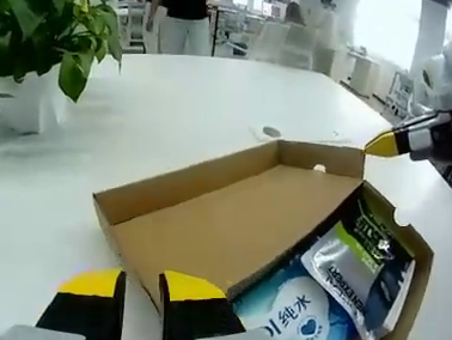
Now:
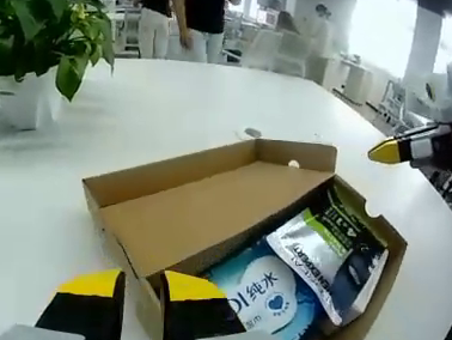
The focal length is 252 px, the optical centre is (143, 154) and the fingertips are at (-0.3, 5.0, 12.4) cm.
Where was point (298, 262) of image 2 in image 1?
[332, 283]
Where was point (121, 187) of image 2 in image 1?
[135, 200]
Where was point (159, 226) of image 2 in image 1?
[181, 248]
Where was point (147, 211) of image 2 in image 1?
[165, 226]
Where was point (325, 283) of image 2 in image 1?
[359, 302]
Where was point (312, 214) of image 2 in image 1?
[344, 227]
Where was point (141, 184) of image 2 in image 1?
[157, 197]
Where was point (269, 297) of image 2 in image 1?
[302, 322]
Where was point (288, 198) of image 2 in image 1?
[322, 211]
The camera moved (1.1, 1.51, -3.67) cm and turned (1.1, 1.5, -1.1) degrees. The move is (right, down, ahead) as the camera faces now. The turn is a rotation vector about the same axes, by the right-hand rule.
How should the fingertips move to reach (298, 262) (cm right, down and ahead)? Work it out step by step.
In image 1: (332, 283)
Lens distortion: too large to triangulate
Estimated depth ~ 18.7 cm
Right of the camera ~ 14.5 cm
Down from the camera ~ 10.1 cm
Offset = (right, down, depth) - fingertips = (14.5, 10.1, 18.7) - (-0.3, 5.0, 12.4) = (14.8, 5.1, 6.3) cm
Would the fingertips close on that exact spot? no
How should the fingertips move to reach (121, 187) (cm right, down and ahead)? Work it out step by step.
In image 1: (135, 200)
Lens distortion: small
Without the rotation = (135, 200) rotated by (-1.1, -1.5, 1.1) degrees = (127, 205)
Shift in y = 205 - 187 = 18 px
Pixels from centre = 205 - 154 = 51 px
Depth = (focal length * move down - pixels from centre * move ahead) / shift = (252 * 1.51 - 51 * (-3.67)) / 18 = (380.52 - (-187.17)) / 18 = 567.69 / 18 = 31.5 cm
Right of the camera = (x - centre x) * depth / focal length = (121 - 143) * 31.5 / 252 = -2.8 cm
Down from the camera = (y - centre y) * depth / focal length = (187 - 154) * 31.5 / 252 = 4.1 cm
Offset = (right, down, depth) - fingertips = (-2.8, 4.1, 31.5) - (-0.3, 5.0, 12.4) = (-2.5, -0.9, 19.1) cm
Would the fingertips close on that exact spot? no
